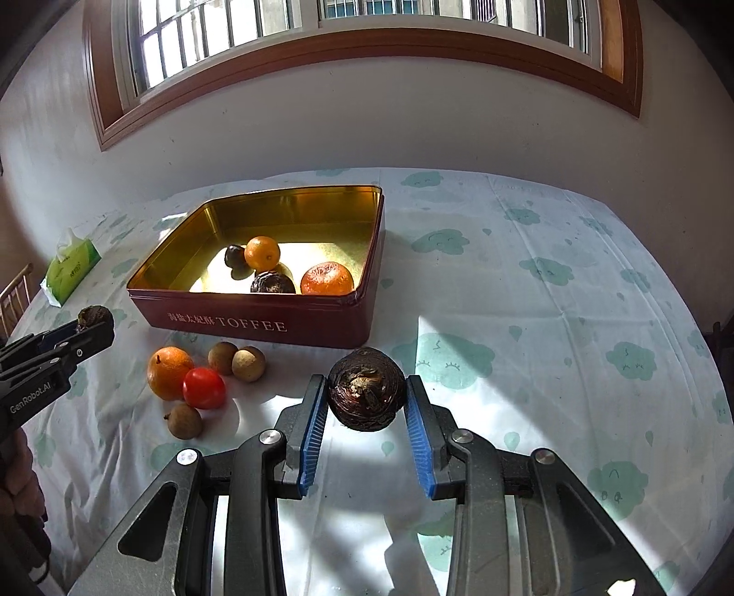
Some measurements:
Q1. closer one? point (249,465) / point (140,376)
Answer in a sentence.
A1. Point (249,465) and point (140,376) differ in depth, and the closer of them is point (249,465).

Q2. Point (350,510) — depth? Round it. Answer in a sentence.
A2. The z-distance from the camera to point (350,510) is 13 centimeters.

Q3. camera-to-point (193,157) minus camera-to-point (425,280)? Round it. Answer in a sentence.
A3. The depth of point (193,157) minus the depth of point (425,280) comes out to 32 centimeters.

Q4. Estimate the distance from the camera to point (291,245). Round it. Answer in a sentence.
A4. Point (291,245) lies at roughly 30 centimeters from the camera.

